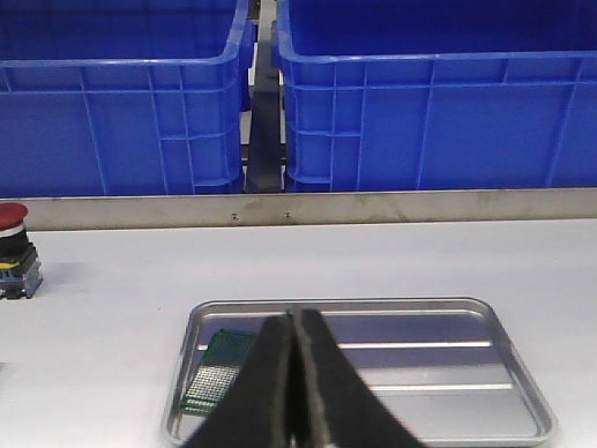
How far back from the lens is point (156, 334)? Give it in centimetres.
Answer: 44.3 centimetres
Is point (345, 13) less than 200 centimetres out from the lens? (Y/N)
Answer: Y
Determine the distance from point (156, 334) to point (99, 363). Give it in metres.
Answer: 0.047 metres
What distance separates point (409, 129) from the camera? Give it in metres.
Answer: 0.574 metres
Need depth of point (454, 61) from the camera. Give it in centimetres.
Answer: 53.0 centimetres
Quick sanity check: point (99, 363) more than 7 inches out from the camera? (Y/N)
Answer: Y
